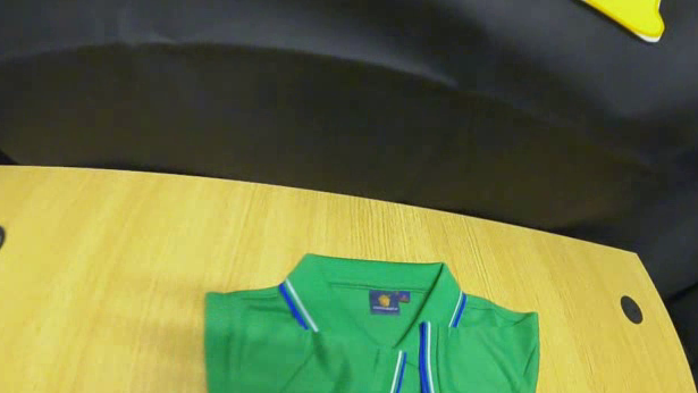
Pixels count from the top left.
Tell me if the point at (398, 318) is farther away than the point at (523, 290).
Answer:
No.
Tell me if the point at (461, 373) is farther away than the point at (305, 276).
Answer:
No.
Tell me if the point at (540, 389) is farther away than the point at (82, 335).
Answer:
Yes.
Where along the depth axis is the point at (342, 294), counting from the camera in centimeters?
Answer:
28.8 cm.
